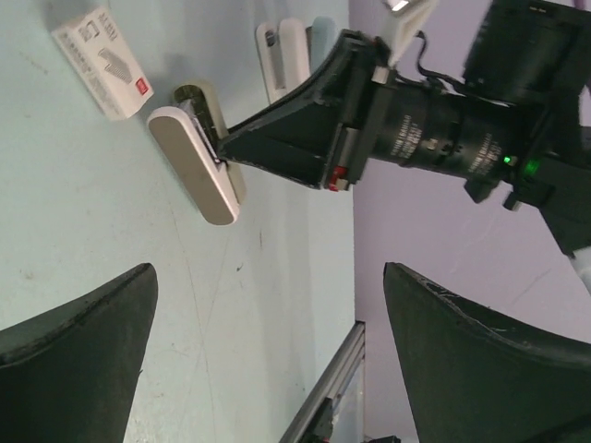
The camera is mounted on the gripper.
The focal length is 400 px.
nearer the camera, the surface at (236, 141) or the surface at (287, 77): the surface at (236, 141)
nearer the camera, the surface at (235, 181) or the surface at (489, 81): the surface at (489, 81)
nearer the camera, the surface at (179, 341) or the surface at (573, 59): the surface at (573, 59)
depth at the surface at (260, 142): 11.2 inches
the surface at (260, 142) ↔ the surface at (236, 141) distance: 0.7 inches
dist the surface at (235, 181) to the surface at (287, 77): 5.7 inches
